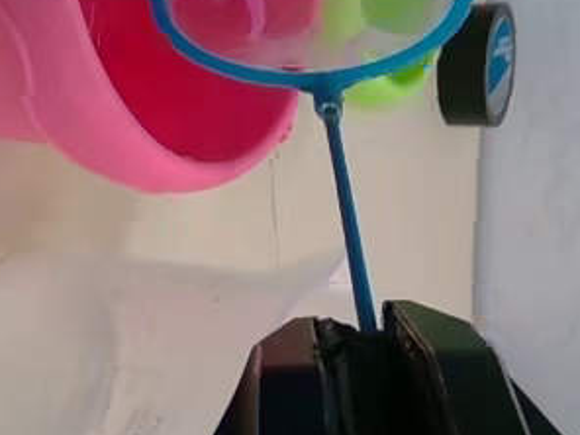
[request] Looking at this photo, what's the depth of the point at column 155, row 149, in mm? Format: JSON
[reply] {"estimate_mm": 176}
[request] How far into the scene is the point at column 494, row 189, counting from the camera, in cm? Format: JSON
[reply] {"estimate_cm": 75.1}
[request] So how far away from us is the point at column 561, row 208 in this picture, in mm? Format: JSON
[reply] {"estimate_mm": 730}
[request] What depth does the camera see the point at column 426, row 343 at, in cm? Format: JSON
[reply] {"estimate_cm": 7.3}
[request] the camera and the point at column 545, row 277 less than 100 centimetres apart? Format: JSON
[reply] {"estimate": true}
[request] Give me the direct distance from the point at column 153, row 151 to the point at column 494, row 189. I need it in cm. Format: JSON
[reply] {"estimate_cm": 61.9}
